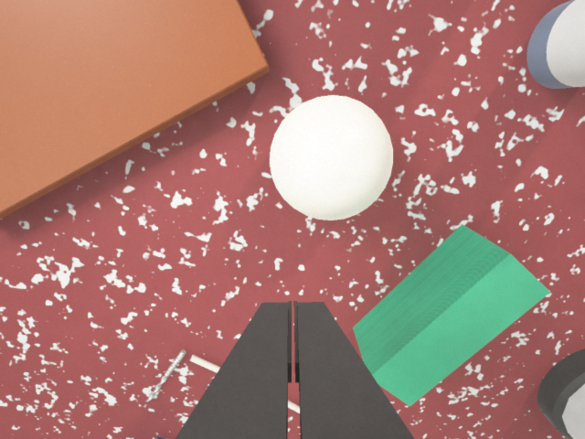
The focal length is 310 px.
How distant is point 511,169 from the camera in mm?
211

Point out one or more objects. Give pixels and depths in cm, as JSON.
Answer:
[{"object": "box", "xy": [107, 80], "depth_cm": 16.7}, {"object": "block", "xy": [444, 314], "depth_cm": 18.7}, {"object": "ball", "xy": [331, 157], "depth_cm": 14.0}]

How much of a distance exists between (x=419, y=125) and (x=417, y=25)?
0.057 metres

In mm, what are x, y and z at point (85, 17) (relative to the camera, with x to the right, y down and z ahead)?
(-105, -102, 157)

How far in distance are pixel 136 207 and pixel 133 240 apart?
2.6 centimetres

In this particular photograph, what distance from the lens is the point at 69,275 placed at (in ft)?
0.749

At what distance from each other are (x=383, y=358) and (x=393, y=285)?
0.184ft

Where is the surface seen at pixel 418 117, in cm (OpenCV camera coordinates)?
(8.0, -6.5, 19.9)

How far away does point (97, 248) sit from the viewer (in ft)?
0.729

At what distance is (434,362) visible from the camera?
0.199 m

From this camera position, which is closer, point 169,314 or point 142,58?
point 142,58

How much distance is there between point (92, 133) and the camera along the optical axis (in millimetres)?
175

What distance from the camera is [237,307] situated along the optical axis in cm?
24.1

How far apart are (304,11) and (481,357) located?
29.1 cm

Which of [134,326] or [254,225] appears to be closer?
[254,225]

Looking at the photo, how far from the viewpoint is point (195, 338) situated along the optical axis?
249mm

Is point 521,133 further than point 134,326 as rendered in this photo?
No

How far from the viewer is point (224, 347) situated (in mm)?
252
